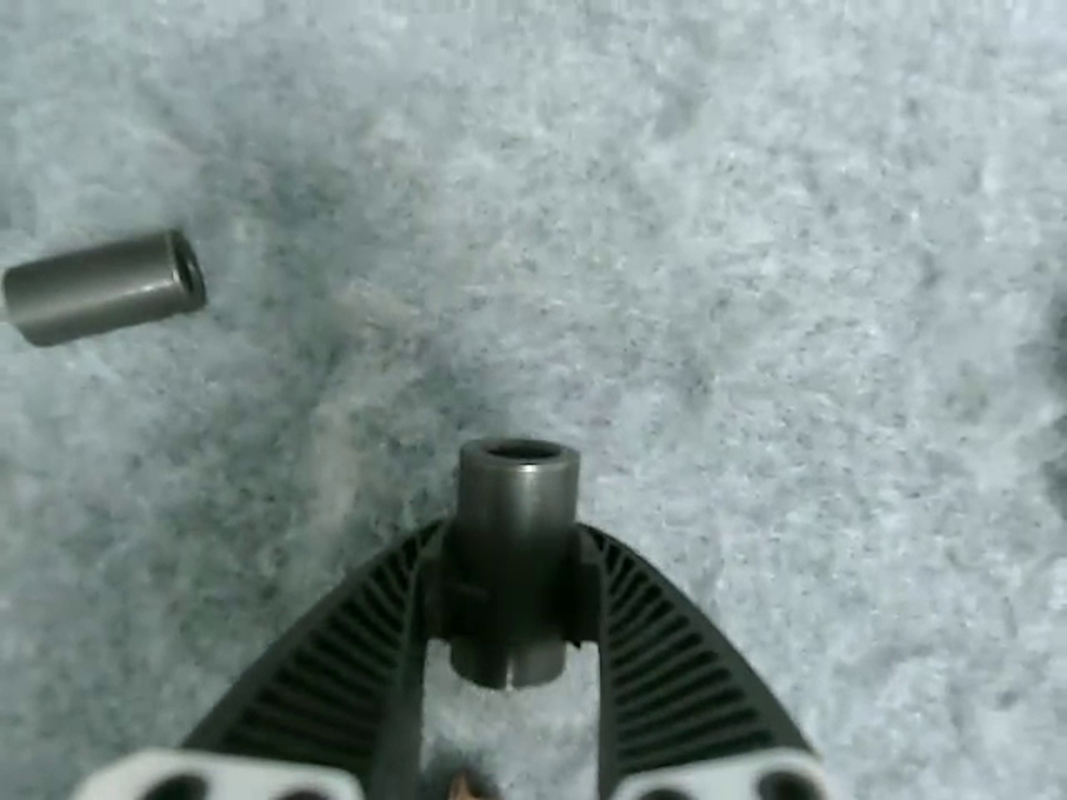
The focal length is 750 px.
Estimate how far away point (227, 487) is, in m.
0.152
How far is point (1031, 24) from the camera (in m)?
0.207
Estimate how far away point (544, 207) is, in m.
0.177
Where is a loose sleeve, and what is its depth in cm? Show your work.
Position in the image: (100, 284)
Edges: (89, 247), (109, 330)
Size in the image = sqrt((109 - 89)^2 + (330 - 247)^2) = 85 px
Real size ≈ 1.7 cm
Distance = focal length * real size / size in the image = 750 * 1.7 / 85 = 15.0 cm
